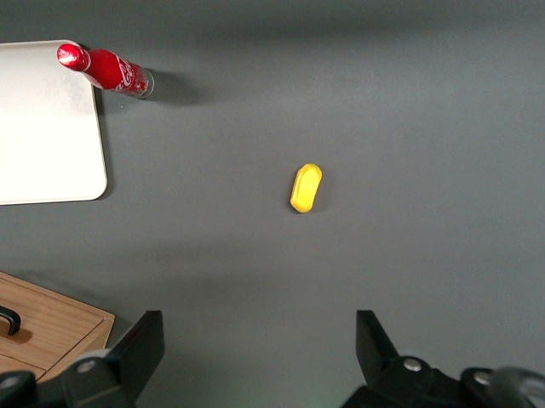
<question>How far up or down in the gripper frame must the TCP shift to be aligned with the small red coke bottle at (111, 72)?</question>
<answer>19.0 cm up.</answer>
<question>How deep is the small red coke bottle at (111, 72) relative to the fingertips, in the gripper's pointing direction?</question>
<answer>29.9 cm.</answer>
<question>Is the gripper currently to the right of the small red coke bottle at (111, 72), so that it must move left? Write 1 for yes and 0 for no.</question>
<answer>1</answer>
